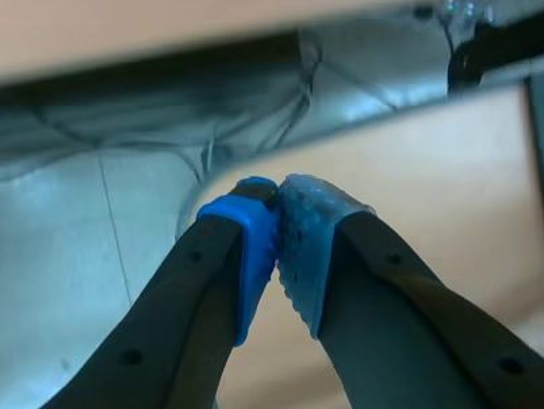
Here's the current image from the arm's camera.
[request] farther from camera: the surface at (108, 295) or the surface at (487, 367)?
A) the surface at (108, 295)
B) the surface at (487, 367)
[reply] A
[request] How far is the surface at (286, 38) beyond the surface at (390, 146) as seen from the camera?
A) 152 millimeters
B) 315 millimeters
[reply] A
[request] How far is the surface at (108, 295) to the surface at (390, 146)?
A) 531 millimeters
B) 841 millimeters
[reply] B
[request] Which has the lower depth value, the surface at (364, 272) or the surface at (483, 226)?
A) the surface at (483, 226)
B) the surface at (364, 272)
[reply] B
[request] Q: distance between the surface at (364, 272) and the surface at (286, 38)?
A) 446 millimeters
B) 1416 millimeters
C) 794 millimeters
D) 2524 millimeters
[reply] A
